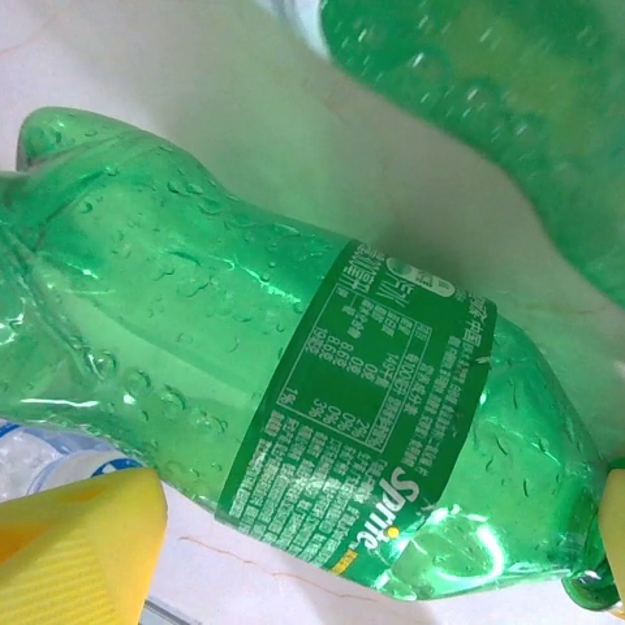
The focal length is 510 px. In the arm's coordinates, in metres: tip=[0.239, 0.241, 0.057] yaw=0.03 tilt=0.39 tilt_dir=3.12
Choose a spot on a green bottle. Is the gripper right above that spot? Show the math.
Green bottle: at (288, 391)
Going straight down, the gripper lands at: (383, 495)
Gap right in the image: about -0.012 m
Gap up in the image: about 0.025 m
Image right, in the arm's axes = (cos(yaw), sin(yaw)) = (cos(0.03), sin(0.03)) = (1.000, 0.030)
Image up, in the arm's axes = (-sin(yaw), cos(yaw)) = (-0.030, 1.000)
Move = gap right * image right + gap up * image up = -0.012 * (1.000, 0.030) + 0.025 * (-0.030, 1.000) = (-0.013, 0.025) m
New position = tip + move = (0.239, 0.241) + (-0.013, 0.025) = (0.226, 0.266) m
Distance to move = sqrt((-0.013)^2 + 0.025^2) = 0.028 m
Lined up (within 0.02 m)? 0.028 >= 0.02, so no
